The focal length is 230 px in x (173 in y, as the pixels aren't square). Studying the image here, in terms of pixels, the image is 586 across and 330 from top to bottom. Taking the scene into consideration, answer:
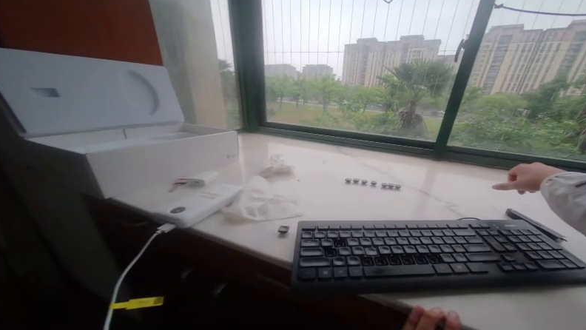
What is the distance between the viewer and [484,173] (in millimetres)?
678

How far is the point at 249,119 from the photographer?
1243 mm

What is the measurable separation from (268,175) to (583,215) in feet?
2.022

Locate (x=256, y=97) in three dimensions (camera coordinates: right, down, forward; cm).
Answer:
(-16.4, -43.8, 119.2)

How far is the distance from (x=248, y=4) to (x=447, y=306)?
4.473 feet

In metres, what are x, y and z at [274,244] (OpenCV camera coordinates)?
(-0.024, 0.161, 0.370)

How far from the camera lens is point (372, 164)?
2.417 ft

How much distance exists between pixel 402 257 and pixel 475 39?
2.679 feet

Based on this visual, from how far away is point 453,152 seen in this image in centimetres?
74.6

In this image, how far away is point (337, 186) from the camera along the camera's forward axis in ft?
1.925

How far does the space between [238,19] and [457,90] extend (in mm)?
967

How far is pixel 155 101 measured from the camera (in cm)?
78.4

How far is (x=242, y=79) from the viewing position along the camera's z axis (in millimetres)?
1161

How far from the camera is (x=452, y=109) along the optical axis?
687 millimetres

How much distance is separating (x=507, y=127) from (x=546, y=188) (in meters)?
5.154

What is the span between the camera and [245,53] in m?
1.086

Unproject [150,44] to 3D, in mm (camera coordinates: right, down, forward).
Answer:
(-374, -433, 727)
